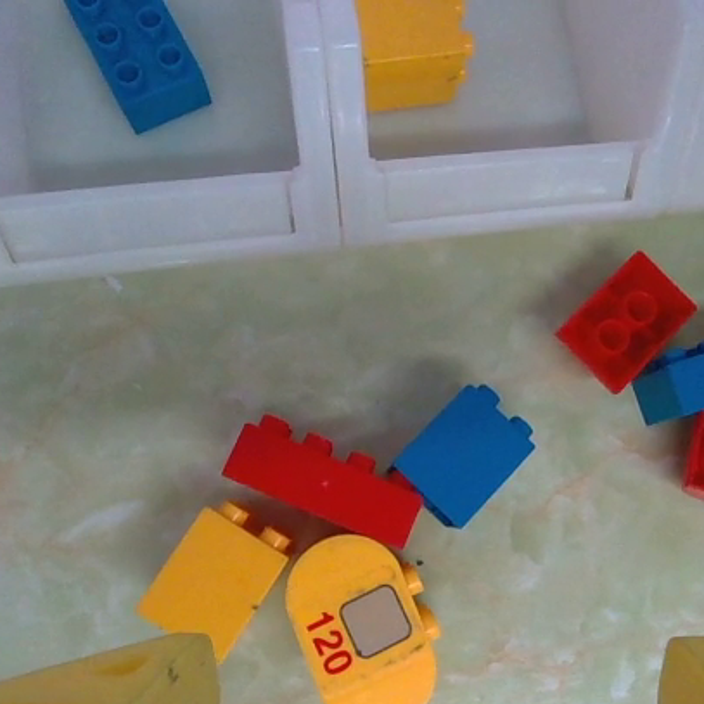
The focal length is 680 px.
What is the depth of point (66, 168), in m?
0.254
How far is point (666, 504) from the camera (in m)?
0.268
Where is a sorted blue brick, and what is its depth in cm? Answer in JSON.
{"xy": [691, 381], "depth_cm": 24.4}
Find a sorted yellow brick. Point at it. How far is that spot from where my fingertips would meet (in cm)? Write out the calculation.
Where the fingertips would meet: at (438, 627), depth ≈ 9.5 cm
Sorted yellow brick: at (220, 571), depth ≈ 21.3 cm
Forward = object depth - fingertip depth = 21.3 - 9.5 = 11.8 cm
Right of the fingertips ≈ -6.7 cm
Down from the fingertips ≈ 2.0 cm
Total distance = sqrt(forward^2 + right^2 + down^2) = sqrt(11.8^2 + (-6.7)^2 + 2.0^2) = 13.7 cm
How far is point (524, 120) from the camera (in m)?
0.281
